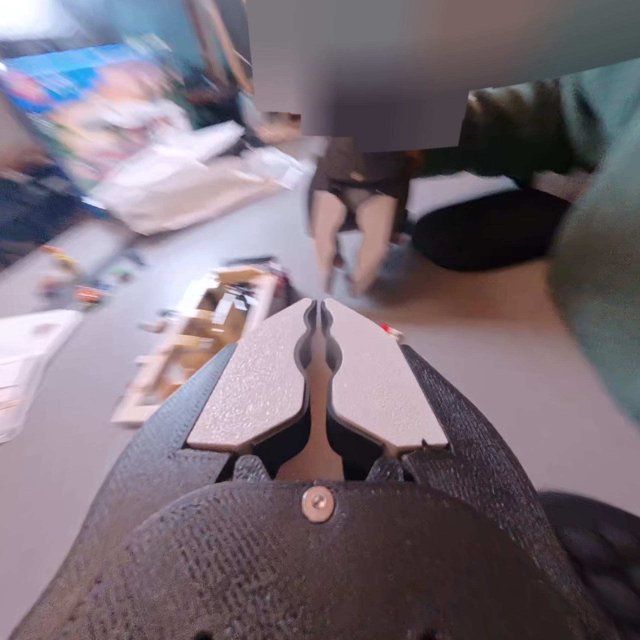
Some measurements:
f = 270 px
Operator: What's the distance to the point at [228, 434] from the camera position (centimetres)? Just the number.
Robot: 7
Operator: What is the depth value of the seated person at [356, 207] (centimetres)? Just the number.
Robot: 25
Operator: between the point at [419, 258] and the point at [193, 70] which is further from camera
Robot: point at [193, 70]
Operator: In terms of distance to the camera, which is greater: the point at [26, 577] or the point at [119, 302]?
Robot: point at [119, 302]
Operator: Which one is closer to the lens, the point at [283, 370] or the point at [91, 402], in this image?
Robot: point at [283, 370]
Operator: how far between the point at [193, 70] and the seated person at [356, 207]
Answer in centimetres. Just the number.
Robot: 135
